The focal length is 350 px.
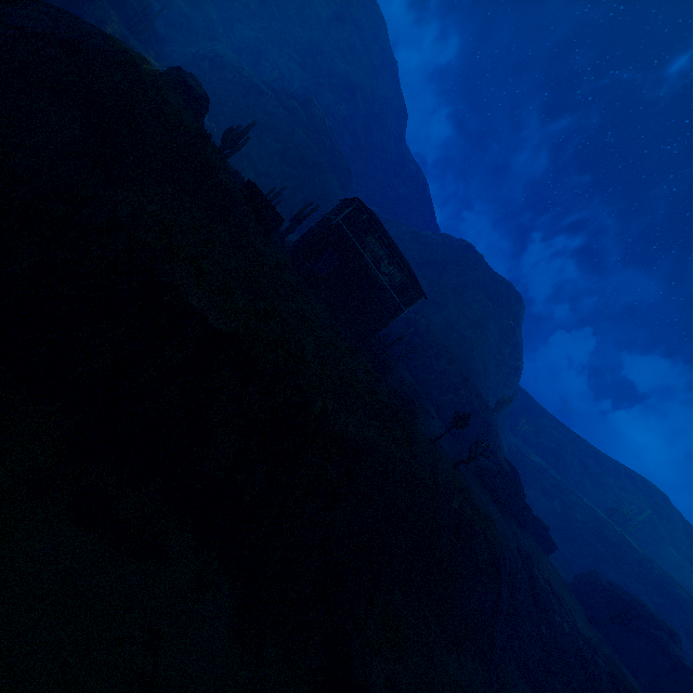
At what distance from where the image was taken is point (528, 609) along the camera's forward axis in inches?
1003

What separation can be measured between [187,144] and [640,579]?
236 feet

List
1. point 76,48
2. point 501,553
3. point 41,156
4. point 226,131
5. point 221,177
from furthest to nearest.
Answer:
point 226,131 → point 501,553 → point 221,177 → point 76,48 → point 41,156

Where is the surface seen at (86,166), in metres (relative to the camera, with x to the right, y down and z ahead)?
(-9.64, -6.67, 12.82)

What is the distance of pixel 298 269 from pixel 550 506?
2471 inches

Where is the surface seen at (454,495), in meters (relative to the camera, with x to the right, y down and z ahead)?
(6.45, 8.91, 20.73)

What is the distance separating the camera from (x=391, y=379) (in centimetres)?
3416

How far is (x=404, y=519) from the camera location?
1656cm

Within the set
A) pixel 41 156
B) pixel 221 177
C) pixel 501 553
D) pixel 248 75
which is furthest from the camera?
pixel 248 75

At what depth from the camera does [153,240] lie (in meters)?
13.3

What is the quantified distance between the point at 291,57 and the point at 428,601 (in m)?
102

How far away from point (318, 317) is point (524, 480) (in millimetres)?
63081

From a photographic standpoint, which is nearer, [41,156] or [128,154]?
[41,156]

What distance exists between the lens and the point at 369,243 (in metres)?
28.3

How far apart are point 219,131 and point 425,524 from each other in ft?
176

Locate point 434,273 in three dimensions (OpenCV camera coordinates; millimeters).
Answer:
(16077, -13315, 63125)

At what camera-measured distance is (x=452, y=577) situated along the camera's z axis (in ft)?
58.1

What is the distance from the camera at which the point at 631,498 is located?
256 ft

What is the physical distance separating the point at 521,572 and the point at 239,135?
41.5 metres

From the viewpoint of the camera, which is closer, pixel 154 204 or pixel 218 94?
pixel 154 204

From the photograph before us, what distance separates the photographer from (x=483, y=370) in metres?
58.2

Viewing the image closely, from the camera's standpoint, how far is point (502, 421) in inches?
2621
